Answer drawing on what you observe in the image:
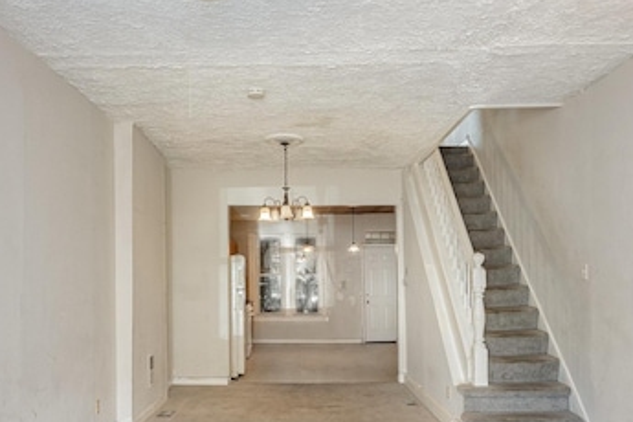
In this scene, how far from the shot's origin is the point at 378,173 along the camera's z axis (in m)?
7.37

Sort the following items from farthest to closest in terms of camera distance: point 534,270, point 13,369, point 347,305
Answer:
point 347,305, point 534,270, point 13,369

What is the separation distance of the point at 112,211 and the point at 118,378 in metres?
1.47

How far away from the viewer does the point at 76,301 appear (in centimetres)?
392

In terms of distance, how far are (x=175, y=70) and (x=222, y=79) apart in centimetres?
35

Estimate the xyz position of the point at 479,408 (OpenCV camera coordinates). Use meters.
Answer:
(1.33, 1.63, 4.51)

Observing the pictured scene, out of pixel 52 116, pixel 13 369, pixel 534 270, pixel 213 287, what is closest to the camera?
pixel 13 369

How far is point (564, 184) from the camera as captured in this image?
4731mm

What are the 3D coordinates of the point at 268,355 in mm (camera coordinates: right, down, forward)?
(-909, 2722, 10221)

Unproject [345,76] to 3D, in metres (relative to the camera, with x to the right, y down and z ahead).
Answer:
(0.19, -0.91, 3.99)

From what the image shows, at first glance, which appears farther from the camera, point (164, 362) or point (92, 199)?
point (164, 362)

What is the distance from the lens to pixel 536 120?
5.29 m

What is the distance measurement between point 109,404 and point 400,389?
3558mm

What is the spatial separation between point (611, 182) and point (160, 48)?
312cm

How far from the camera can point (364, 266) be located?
1267 centimetres

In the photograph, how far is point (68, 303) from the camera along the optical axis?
3.78 m

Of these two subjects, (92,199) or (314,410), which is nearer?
(92,199)

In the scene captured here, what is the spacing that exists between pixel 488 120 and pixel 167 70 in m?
4.12

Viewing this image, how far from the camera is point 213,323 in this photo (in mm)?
6893

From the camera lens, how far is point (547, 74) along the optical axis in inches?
160

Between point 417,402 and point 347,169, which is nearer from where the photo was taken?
point 417,402

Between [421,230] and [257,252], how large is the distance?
7427 mm

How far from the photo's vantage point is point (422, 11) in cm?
311
